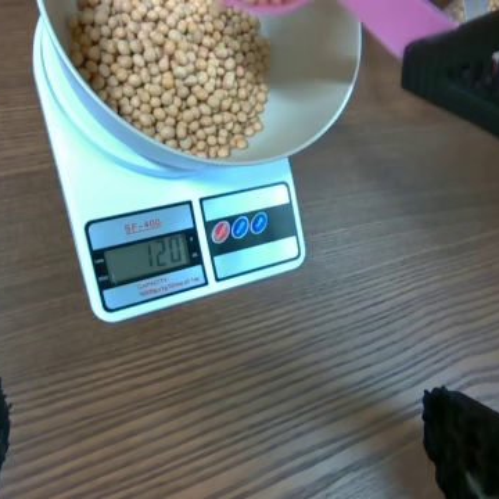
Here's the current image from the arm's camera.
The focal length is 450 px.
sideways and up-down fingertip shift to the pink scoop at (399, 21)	66 mm to the right, 76 mm up
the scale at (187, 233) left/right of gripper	Left
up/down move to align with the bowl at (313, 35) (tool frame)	70 mm up
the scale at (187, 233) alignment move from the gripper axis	25 mm to the left, 44 mm down
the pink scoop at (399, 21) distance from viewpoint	169 mm
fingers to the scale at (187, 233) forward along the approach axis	191 mm
